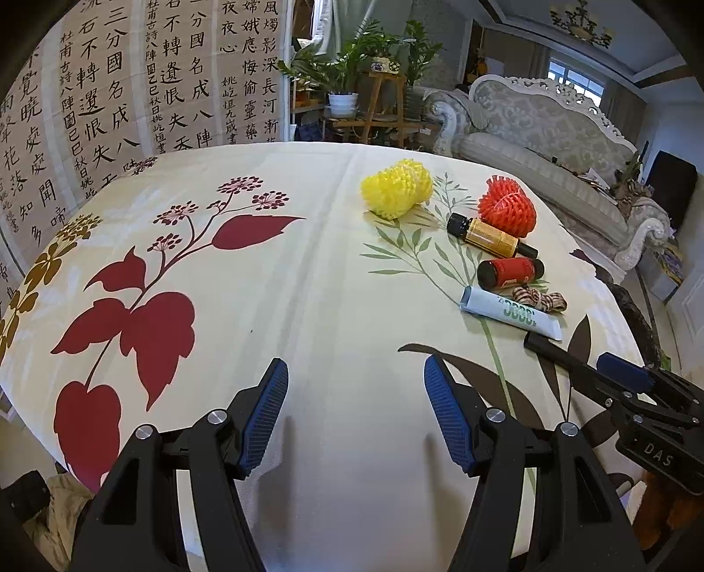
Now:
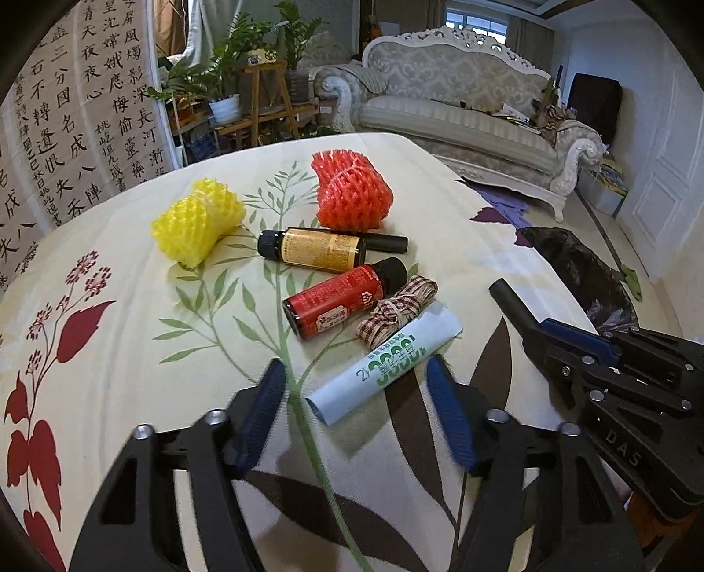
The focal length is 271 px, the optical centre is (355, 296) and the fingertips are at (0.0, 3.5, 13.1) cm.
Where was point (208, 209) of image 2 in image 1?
[416, 182]
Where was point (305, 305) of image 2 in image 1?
[501, 267]
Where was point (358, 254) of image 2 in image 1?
[517, 248]
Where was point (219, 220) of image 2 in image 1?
[419, 194]
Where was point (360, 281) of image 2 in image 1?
[526, 267]
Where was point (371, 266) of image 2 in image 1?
[527, 258]
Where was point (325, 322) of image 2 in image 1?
[506, 279]
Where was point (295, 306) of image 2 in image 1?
[496, 266]
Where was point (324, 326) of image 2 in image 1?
[504, 282]
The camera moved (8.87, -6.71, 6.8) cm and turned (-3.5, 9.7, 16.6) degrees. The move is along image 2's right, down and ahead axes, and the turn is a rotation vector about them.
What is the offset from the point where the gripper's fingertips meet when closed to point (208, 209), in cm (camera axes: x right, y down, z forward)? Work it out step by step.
Same point in image 1: (416, 182)
Lens distortion: too large to triangulate
Estimated depth ≈ 16.7 cm
Right of the camera ≈ -10.6 cm
Down from the camera ≈ -6.3 cm
From the fingertips = (right, down, depth) − fingertips = (-10.6, -6.3, 16.7) − (0.0, 3.5, 13.1) = (-10.6, -9.8, 3.6) cm
Between the fingers? no
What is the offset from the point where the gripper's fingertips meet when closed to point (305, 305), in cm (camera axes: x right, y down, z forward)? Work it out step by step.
Same point in image 1: (501, 267)
Lens distortion: too large to triangulate
Estimated depth ≈ 13.1 cm
Right of the camera = (x − centre x) × depth ÷ focal length = (305 − 355) × 13.1 ÷ 271 = -2.4 cm
Down from the camera = (y − centre y) × depth ÷ focal length = (305 − 296) × 13.1 ÷ 271 = 0.4 cm
From the fingertips = (right, down, depth) − fingertips = (-2.4, 0.4, 13.1) − (0.0, 3.5, 13.1) = (-2.4, -3.1, 0.0) cm
Between the fingers? no
